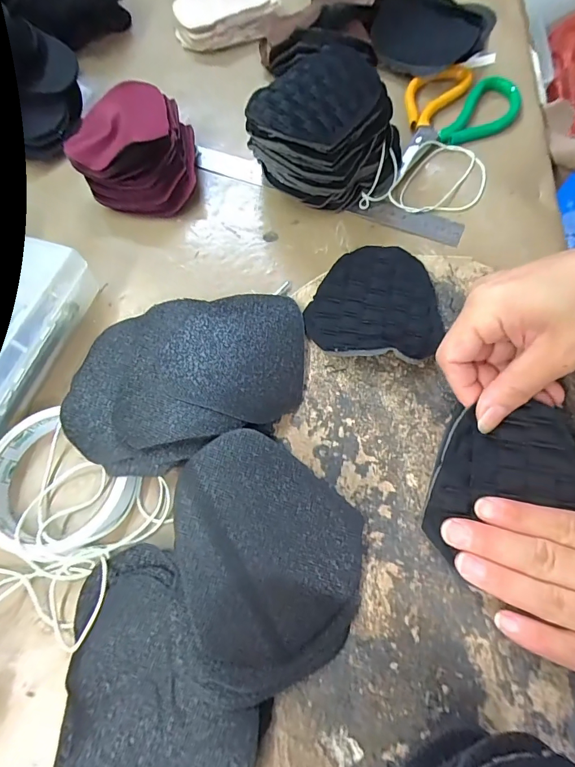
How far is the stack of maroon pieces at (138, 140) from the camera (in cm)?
34.4
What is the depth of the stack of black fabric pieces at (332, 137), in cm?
31.2
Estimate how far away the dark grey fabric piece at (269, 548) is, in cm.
19.8
